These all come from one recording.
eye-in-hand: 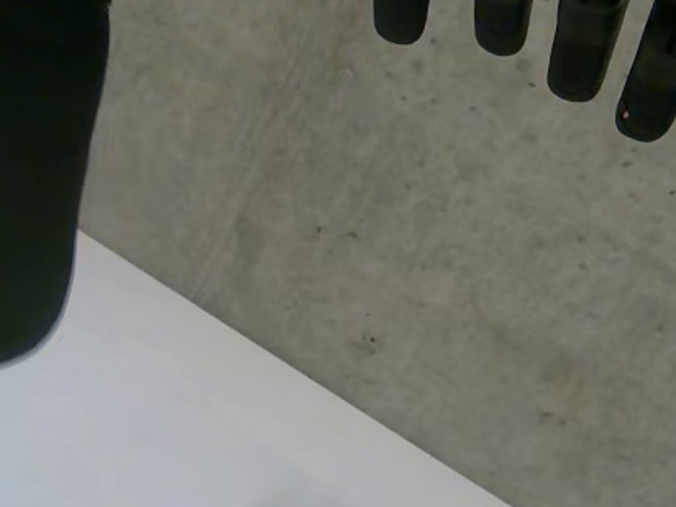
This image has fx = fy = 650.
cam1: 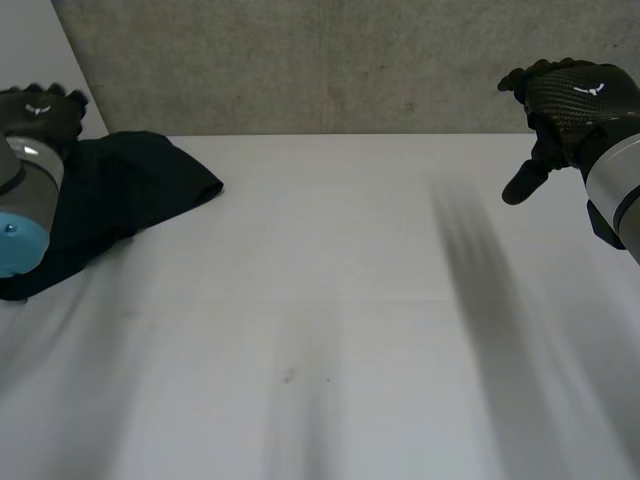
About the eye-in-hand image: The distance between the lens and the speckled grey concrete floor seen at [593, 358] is 64.1 centimeters.
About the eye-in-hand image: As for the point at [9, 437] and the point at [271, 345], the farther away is the point at [271, 345].
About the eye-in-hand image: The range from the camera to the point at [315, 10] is 68.7 centimeters.
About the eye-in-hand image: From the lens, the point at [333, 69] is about 68.9 centimeters away.
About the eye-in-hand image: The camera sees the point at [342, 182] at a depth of 70.0 centimeters.
